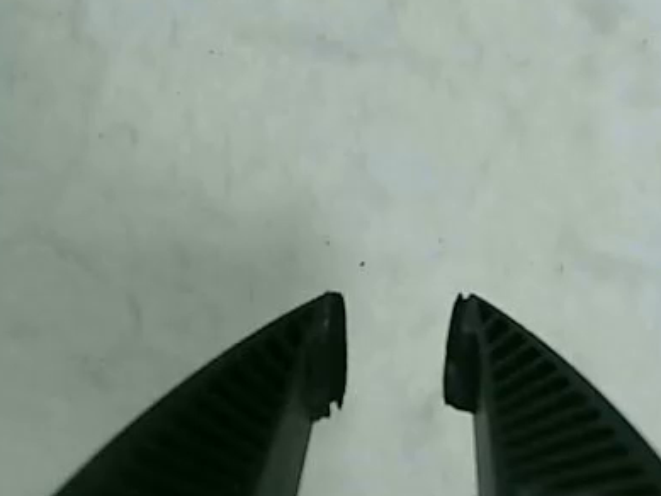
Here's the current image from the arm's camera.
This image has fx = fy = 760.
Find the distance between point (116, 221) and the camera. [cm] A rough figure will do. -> approx. 19 centimetres
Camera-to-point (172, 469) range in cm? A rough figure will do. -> approx. 9 centimetres
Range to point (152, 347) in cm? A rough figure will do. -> approx. 18 centimetres
